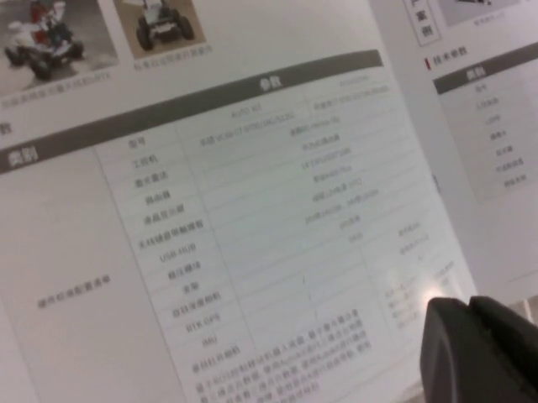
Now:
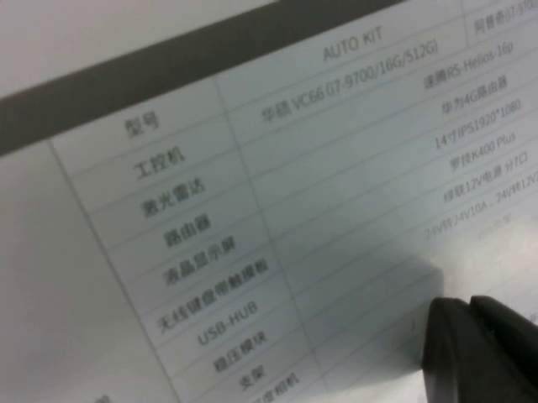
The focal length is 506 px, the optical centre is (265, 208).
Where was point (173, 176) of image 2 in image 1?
[151, 171]
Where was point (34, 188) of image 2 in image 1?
[92, 171]
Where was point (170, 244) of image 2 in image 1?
[147, 202]
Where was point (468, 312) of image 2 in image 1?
on the gripper
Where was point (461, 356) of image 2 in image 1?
on the gripper
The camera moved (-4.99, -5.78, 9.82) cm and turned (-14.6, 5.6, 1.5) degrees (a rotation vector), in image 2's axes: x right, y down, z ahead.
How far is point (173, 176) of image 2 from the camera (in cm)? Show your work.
Match in image 1: (151, 171)
Lens distortion: small
Without the rotation = (151, 171) rotated by (14.6, -5.6, -1.5) degrees = (87, 37)
Disparity in y = 37 - 176 = -139 px
Pixels from centre = 37 - 208 = -171 px
Depth = (focal length × move down - pixels from centre × move ahead) / disparity = (506 × (-5.78) - (-171) × 9.82) / (-139) = (-2924.68 - (-1679.22)) / (-139) = -1245.46 / (-139) = 9.0 cm
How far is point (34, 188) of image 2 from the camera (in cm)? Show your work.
Match in image 1: (92, 171)
Lens distortion: small
Without the rotation = (92, 171) rotated by (14.6, -5.6, -1.5) degrees = (21, 37)
Disparity in y = 37 - 188 = -151 px
Pixels from centre = 37 - 208 = -171 px
Depth = (focal length × move down - pixels from centre × move ahead) / disparity = (506 × (-5.78) - (-171) × 9.82) / (-151) = (-2924.68 - (-1679.22)) / (-151) = -1245.46 / (-151) = 8.2 cm
